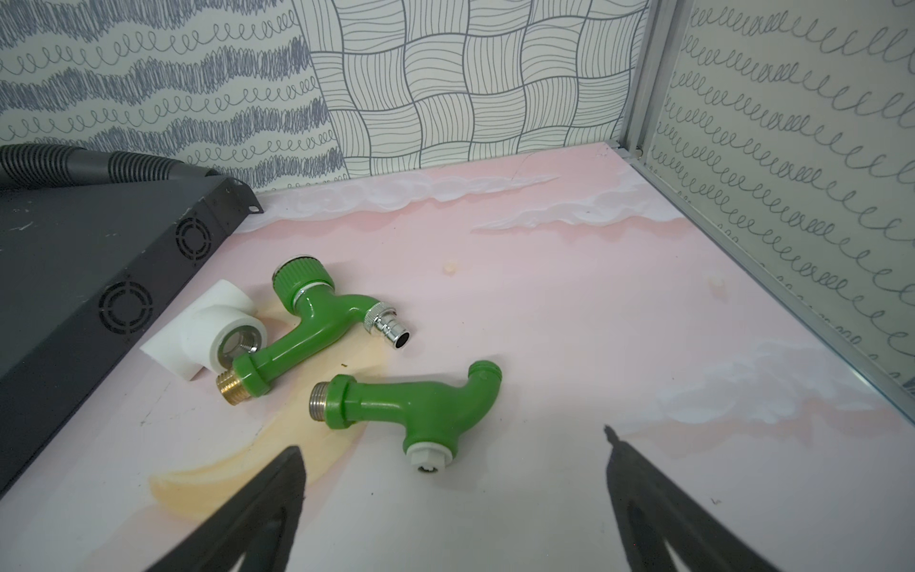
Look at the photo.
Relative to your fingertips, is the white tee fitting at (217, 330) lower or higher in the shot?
higher
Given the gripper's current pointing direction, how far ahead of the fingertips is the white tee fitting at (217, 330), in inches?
approx. 4.0 inches
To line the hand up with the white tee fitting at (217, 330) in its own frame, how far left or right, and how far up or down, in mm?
148 millimeters to the left, 26 millimeters down
